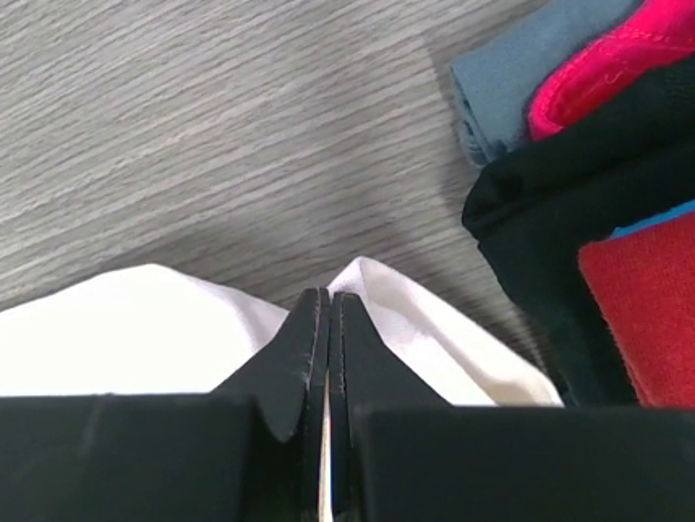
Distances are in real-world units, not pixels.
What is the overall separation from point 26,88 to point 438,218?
0.463 feet

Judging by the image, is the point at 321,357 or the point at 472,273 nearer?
the point at 321,357

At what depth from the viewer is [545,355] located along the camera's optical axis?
19.4 centimetres

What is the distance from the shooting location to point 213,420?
0.114ft

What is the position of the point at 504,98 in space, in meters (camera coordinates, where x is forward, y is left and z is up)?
(0.153, -0.038, 0.040)

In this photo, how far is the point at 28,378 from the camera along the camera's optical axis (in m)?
0.230

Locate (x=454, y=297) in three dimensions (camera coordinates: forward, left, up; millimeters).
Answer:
(196, -33, -11)

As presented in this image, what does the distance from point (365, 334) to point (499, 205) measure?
0.064 metres

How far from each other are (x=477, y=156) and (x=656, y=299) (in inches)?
2.97

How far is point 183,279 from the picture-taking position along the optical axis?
0.209 metres

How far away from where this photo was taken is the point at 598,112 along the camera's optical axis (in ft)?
0.442

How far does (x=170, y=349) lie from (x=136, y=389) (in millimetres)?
21

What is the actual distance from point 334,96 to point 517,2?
2.26 inches

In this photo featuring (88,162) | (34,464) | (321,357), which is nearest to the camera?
(34,464)

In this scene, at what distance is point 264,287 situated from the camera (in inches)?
8.14

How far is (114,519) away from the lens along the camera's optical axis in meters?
0.031

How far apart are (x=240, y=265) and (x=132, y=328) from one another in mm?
45

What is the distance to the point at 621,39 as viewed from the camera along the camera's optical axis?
0.472 ft

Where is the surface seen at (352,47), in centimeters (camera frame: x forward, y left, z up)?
(18.2, -0.1, 6.2)

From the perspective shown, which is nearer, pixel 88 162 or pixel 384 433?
pixel 384 433

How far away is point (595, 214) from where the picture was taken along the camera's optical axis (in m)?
0.141

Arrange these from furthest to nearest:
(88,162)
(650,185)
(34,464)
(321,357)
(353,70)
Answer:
(88,162), (353,70), (650,185), (321,357), (34,464)

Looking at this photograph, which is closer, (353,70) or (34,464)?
(34,464)
